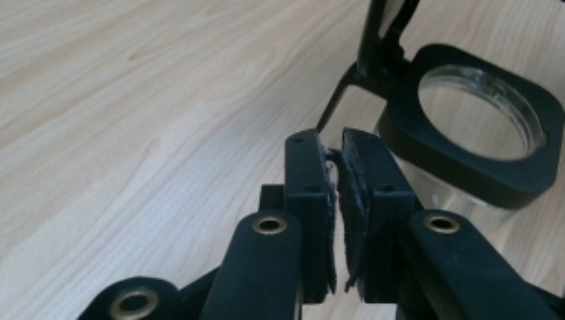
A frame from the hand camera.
How big is the depth gap between point [315, 26] and point [133, 74], in mm? Roughly 60 mm.
what depth is point [63, 236] at
Answer in mm. Roughly 201 mm.
What's the spatial distance between point [45, 278] and point [339, 63], in mm? Roughly 235 mm.
Depth-wise, point [26, 41] or point [449, 199]: which comes first? Point [449, 199].
From where this photo was taken, how far away is point [45, 278], in mm? Roughly 188 mm.
Estimate how far from the lens point [339, 63] is. Answer in mm. Roughly 309 mm.
